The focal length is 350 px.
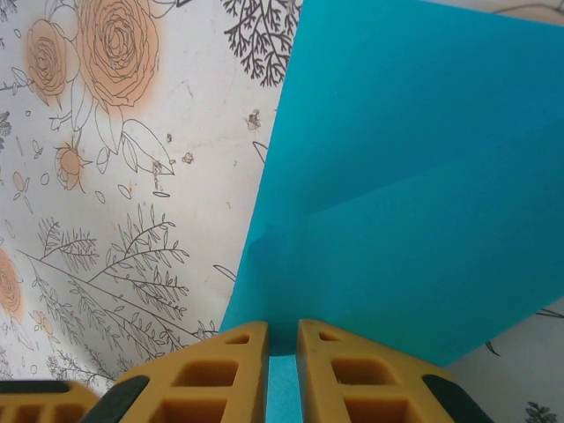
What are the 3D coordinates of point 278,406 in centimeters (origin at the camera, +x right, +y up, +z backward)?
(-0.1, -5.7, -10.1)

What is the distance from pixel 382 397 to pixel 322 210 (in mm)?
38

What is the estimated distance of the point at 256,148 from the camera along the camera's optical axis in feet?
0.29

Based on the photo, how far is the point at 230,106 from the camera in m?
0.09

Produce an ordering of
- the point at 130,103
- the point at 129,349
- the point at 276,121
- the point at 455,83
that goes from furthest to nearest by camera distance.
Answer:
1. the point at 129,349
2. the point at 130,103
3. the point at 276,121
4. the point at 455,83

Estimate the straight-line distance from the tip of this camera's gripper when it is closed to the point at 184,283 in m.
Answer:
0.04

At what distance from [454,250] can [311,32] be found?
0.05 meters

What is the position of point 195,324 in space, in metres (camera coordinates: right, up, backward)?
(-0.030, -0.039, -0.117)

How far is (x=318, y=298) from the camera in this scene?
0.08 m

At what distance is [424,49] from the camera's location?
0.06 meters

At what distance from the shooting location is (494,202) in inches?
2.37

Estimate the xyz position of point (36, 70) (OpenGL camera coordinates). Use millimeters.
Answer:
(-95, 54, -133)

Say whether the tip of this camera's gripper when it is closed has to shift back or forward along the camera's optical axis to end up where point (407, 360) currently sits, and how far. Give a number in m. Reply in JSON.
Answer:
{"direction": "back", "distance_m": 0.025}

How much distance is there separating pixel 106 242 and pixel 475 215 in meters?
0.13

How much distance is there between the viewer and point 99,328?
153 millimetres

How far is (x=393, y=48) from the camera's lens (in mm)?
63

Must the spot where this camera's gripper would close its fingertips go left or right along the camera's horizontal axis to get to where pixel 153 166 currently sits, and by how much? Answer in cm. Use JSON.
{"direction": "left", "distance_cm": 4.2}

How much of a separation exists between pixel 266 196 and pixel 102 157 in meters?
0.07

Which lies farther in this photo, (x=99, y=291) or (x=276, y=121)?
(x=99, y=291)

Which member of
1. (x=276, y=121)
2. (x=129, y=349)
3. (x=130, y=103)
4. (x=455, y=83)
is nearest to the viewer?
(x=455, y=83)

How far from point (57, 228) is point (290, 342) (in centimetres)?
12.1

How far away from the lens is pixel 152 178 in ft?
0.36

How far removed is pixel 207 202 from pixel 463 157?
6.8cm

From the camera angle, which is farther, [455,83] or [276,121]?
[276,121]

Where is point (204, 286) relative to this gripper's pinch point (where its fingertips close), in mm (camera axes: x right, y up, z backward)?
(-26, 10, -17)

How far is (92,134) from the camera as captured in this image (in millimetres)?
123

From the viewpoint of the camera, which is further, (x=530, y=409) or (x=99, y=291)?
(x=99, y=291)
